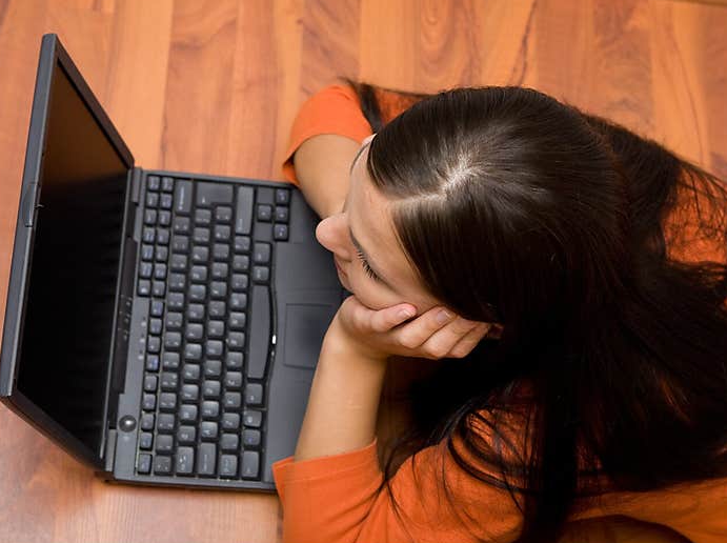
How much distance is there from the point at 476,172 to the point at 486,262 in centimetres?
6

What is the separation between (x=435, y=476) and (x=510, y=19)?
0.53 meters

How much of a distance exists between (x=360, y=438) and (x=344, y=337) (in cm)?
9

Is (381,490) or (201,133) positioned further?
(201,133)

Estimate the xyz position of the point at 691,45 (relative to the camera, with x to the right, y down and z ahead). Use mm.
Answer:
(372, -256, 1034)

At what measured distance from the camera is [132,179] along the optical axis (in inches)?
33.9

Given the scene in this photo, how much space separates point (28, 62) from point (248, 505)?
48 centimetres

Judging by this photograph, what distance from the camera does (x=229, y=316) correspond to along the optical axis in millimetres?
841

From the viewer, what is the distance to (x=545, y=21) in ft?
3.34

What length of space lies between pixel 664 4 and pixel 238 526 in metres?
0.74

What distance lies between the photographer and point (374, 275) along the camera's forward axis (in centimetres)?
64

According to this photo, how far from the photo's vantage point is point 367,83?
96 centimetres

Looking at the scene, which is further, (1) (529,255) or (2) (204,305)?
(2) (204,305)

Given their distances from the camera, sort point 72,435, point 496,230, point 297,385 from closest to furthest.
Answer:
point 496,230 → point 72,435 → point 297,385

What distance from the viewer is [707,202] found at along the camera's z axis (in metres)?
0.78

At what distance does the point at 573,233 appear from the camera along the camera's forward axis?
55 centimetres

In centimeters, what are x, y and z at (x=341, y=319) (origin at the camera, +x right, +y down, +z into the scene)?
(-2, 4, 76)

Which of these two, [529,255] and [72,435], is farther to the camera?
[72,435]

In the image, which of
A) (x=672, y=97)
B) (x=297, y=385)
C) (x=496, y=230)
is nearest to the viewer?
(x=496, y=230)

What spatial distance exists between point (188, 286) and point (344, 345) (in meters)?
0.17

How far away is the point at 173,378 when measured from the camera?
0.81 metres

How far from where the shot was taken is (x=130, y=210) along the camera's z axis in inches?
33.6

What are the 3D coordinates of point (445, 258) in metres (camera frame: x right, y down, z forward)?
(0.05, -0.01, 0.57)
